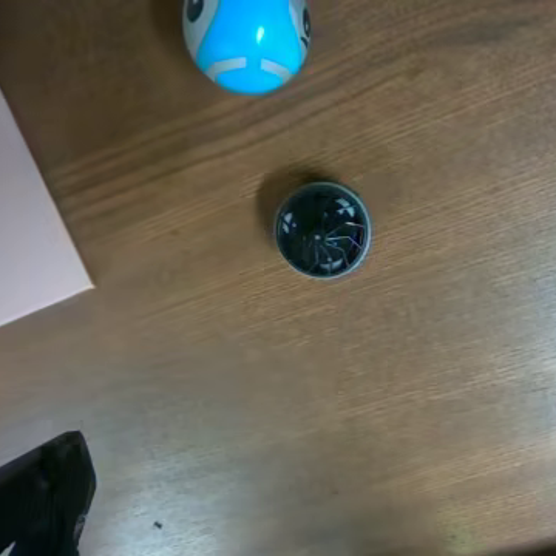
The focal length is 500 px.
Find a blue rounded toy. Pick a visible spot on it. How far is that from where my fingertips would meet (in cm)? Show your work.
Where the fingertips would meet: pixel (332, 460), depth ≈ 9.5 cm
Blue rounded toy: pixel (247, 36), depth ≈ 21.9 cm
Forward = object depth − fingertip depth = 21.9 − 9.5 = 12.4 cm
Right of the fingertips ≈ -3.7 cm
Down from the fingertips ≈ -14.0 cm
Distance = √(forward² + right² + down²) = √(12.4² + (-3.7)² + (-14.0)²) = 19.1 cm
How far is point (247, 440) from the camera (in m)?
0.331
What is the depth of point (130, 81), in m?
0.286
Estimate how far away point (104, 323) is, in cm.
32.5
